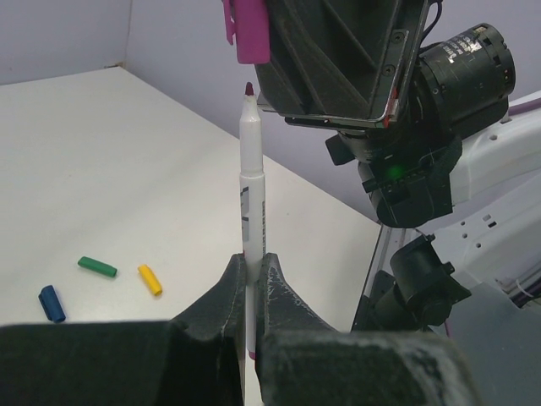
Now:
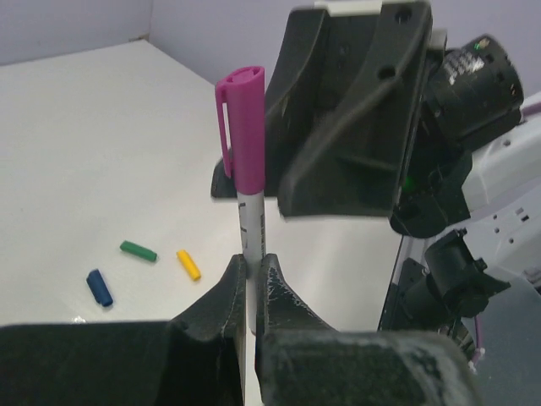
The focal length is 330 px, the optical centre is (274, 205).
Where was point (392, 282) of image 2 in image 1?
[364, 295]
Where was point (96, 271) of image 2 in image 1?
[50, 287]
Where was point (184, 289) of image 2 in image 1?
[145, 304]
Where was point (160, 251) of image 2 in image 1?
[120, 266]
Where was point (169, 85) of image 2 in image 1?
[141, 108]
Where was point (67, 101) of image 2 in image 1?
[34, 123]
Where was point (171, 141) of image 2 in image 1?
[140, 160]
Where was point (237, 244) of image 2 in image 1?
[203, 259]
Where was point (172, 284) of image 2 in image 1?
[132, 299]
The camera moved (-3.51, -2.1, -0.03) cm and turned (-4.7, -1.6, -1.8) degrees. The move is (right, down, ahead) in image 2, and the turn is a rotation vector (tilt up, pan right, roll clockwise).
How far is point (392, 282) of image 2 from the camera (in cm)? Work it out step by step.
Match in image 1: (364, 295)
Lens distortion: small
With the camera's turn undone = (364, 295) rotated by (4.7, 1.6, 1.8) degrees = (370, 270)
Disparity in x = 370 - 392 = -22 px
Pixels from centre = 370 - 274 = 96 px
Depth = (focal length * move right - pixels from centre * move ahead) / disparity = (330 * (-3.51) - 96 * (-0.03)) / (-22) = (-1158.3 - (-2.88)) / (-22) = -1155.42 / (-22) = 52.5 cm
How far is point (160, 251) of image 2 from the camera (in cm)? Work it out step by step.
Match in image 1: (120, 266)
Lens distortion: small
With the camera's turn undone = (120, 266) rotated by (4.7, 1.6, 1.8) degrees = (131, 233)
Disparity in x = 131 - 160 = -29 px
Pixels from centre = 131 - 274 = -143 px
Depth = (focal length * move right - pixels from centre * move ahead) / disparity = (330 * (-3.51) - (-143) * (-0.03)) / (-29) = (-1158.3 - 4.29) / (-29) = -1162.59 / (-29) = 40.1 cm
